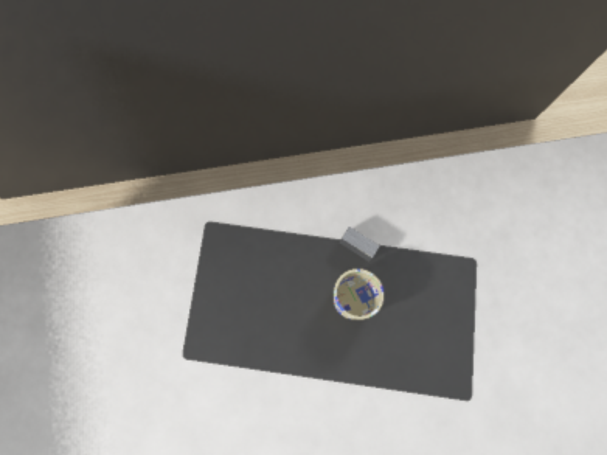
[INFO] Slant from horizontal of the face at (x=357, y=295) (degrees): 0 degrees
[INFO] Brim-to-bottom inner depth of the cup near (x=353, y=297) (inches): 2.0 inches
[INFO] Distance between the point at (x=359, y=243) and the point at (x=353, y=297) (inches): 3.2 inches
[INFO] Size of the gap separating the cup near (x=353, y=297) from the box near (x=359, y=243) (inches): 1.1 inches
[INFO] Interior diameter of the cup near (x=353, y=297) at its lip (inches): 2.4 inches
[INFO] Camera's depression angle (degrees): 76 degrees
